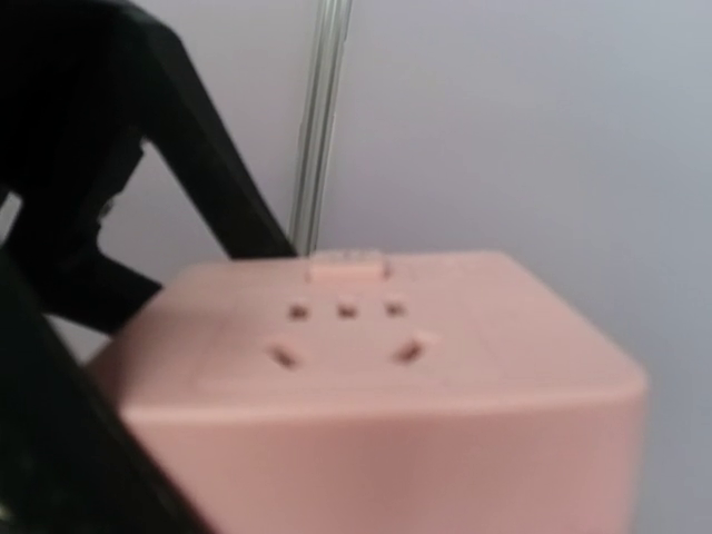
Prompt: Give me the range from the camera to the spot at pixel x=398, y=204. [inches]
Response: 28.5 inches.

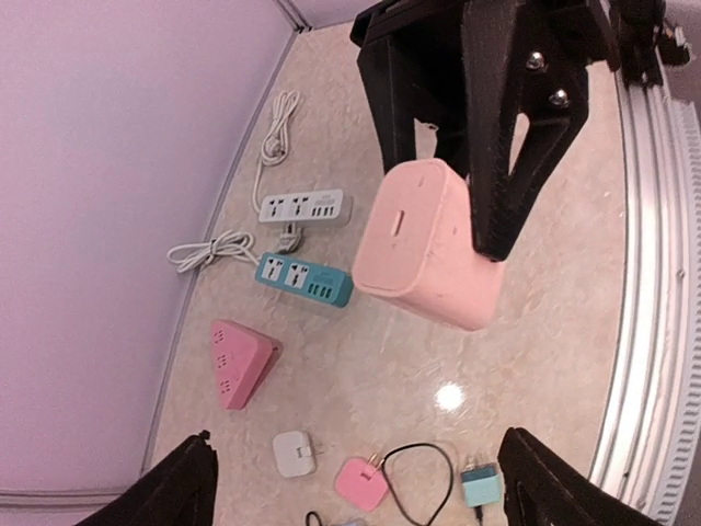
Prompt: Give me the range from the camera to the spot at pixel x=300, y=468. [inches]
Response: 19.0 inches.

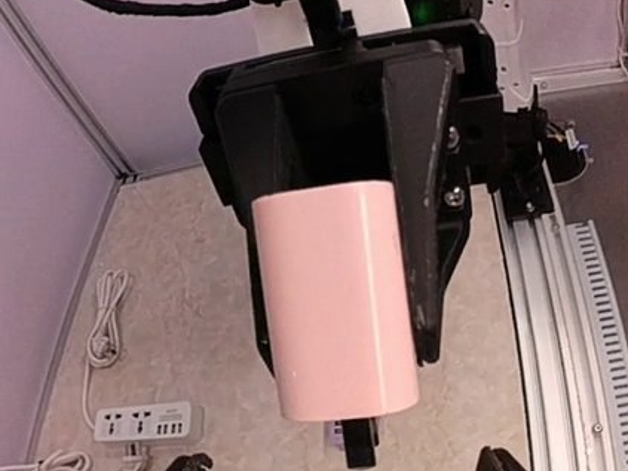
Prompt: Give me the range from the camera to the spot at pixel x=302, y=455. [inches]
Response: 22.9 inches.

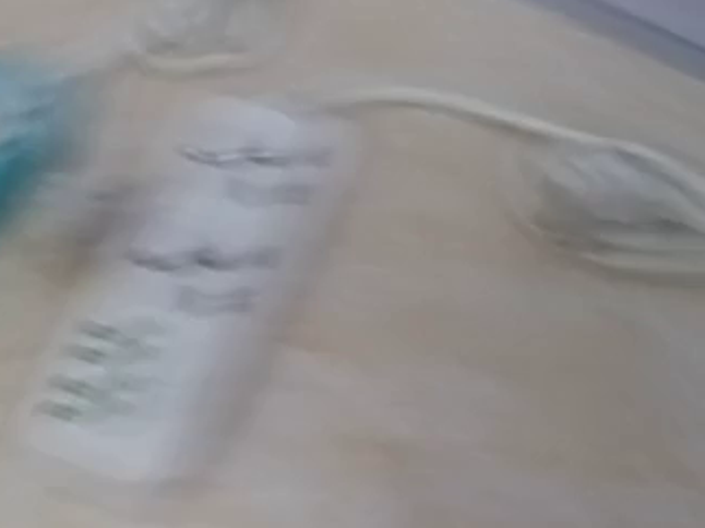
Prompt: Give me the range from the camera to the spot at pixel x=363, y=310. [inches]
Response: 16.4 inches.

